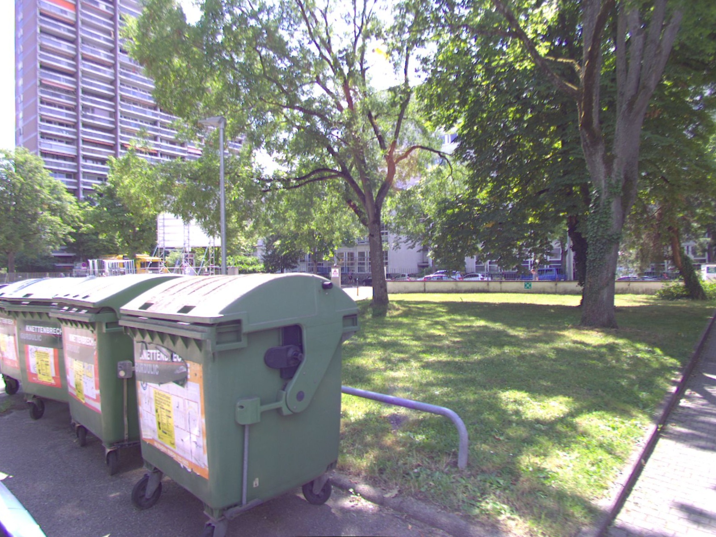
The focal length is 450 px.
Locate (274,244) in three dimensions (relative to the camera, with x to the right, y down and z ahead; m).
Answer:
(-9.77, -2.73, 52.32)

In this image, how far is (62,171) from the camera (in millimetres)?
72755

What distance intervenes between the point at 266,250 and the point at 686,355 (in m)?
52.6

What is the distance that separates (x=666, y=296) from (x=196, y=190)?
70.3ft

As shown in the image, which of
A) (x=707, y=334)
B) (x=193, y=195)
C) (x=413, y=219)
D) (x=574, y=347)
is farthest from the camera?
(x=413, y=219)

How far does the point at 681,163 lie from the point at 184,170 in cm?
1626

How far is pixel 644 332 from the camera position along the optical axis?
879 cm

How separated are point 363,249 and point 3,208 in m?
37.8

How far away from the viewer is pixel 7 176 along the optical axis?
123 ft

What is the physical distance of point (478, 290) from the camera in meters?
27.4

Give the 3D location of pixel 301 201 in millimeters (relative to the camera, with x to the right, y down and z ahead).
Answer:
(-2281, -2643, 18010)

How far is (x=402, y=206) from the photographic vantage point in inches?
856

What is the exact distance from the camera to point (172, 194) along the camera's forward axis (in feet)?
39.5

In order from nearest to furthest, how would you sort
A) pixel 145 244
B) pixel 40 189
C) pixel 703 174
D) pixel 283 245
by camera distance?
pixel 703 174 → pixel 145 244 → pixel 40 189 → pixel 283 245

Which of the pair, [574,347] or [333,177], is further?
[333,177]

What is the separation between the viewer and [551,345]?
25.0 feet

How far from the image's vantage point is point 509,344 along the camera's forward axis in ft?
25.3

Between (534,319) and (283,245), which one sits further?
(283,245)

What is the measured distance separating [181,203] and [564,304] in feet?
47.5

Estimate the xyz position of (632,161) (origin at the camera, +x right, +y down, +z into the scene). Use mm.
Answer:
(5900, -2230, 9746)

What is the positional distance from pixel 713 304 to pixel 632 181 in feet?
36.8

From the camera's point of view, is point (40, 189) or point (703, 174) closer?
point (703, 174)

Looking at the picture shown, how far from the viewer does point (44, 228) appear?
3866 cm
